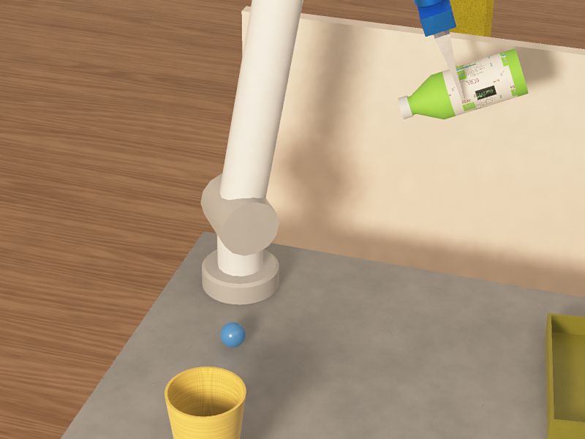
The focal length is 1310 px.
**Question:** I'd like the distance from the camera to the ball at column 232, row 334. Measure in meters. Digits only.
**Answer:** 1.66

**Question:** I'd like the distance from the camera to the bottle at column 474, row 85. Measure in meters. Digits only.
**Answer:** 1.74

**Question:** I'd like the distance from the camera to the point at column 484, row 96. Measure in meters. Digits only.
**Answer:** 1.75

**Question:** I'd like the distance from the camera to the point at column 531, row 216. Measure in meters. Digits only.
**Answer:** 1.99

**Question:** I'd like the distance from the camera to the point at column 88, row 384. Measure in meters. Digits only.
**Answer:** 2.73

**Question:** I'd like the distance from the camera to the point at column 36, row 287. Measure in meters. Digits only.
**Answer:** 3.03

